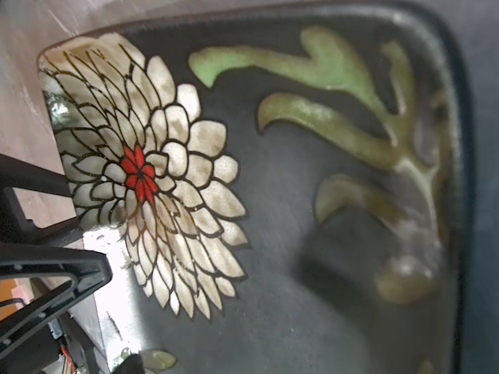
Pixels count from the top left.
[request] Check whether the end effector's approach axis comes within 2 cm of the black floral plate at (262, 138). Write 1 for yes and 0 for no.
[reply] 0
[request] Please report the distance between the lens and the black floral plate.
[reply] 10.2 cm
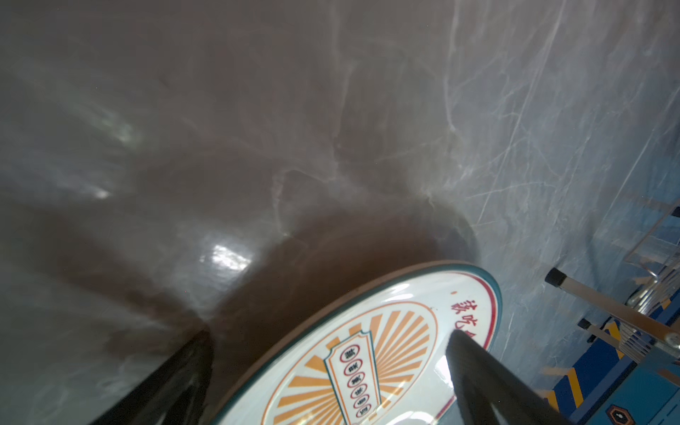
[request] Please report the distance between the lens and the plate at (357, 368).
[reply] 13.4 cm
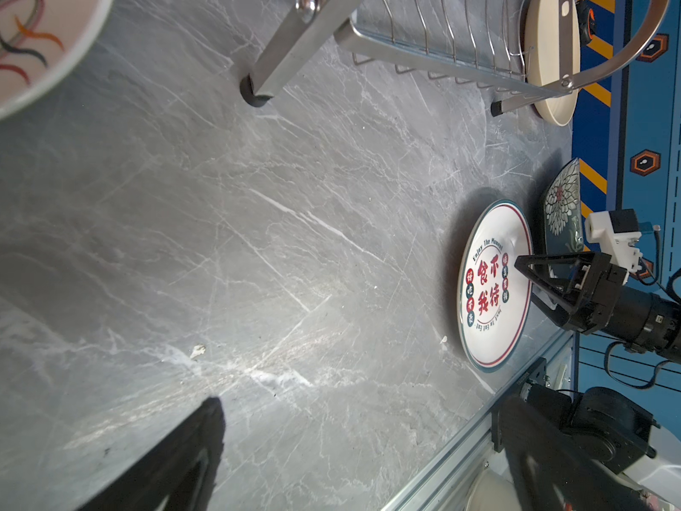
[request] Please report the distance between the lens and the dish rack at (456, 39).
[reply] 30.3 cm
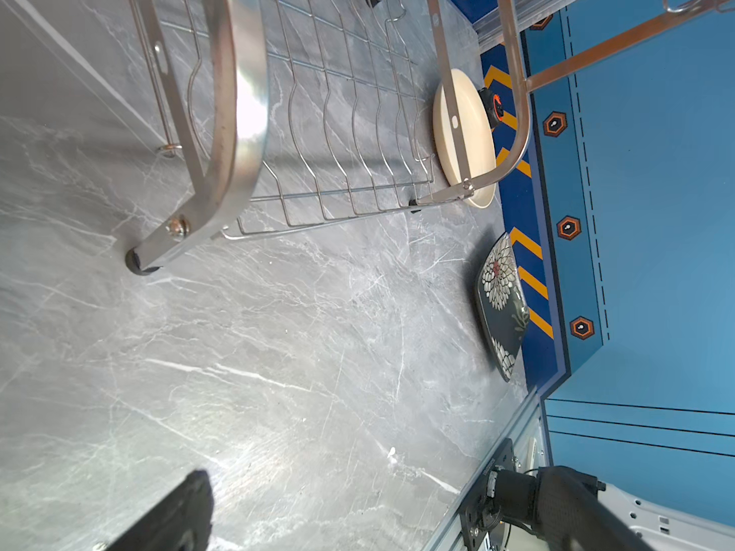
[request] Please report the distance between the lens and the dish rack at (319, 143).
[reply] 31.8 cm
